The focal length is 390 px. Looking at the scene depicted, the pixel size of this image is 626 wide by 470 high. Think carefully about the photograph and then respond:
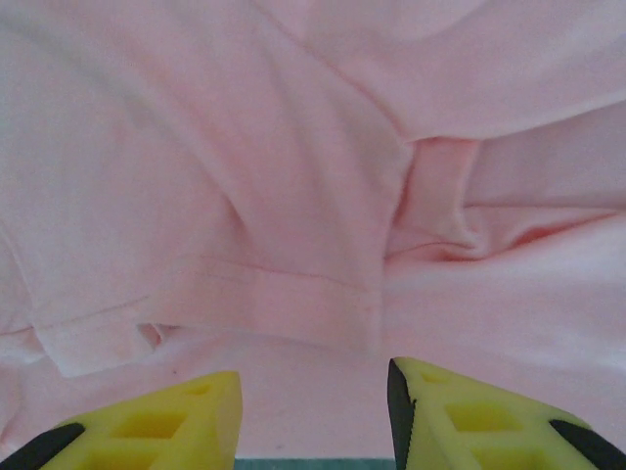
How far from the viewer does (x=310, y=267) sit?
151mm

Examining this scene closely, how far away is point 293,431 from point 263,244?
8.6 centimetres

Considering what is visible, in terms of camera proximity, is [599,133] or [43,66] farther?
[43,66]

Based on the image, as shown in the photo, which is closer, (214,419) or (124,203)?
(214,419)

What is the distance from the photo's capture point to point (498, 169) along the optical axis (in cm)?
13.3

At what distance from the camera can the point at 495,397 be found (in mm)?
68

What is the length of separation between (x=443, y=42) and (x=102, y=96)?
0.127 meters

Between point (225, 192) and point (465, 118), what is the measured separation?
91 millimetres

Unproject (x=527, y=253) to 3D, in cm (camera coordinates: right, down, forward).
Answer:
(7.9, 0.6, 13.7)

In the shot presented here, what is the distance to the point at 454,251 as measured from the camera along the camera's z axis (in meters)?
0.141

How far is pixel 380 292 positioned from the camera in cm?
14.9

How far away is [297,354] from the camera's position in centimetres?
16.1

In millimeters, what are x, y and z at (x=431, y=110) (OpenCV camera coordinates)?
(42, -43, 131)

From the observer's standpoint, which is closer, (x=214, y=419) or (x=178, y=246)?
(x=214, y=419)

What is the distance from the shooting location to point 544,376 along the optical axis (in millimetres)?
147

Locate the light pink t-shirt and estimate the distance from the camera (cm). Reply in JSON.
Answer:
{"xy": [245, 196], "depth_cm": 14.9}

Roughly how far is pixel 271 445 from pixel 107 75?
16.9 centimetres

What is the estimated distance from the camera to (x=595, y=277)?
5.33 inches
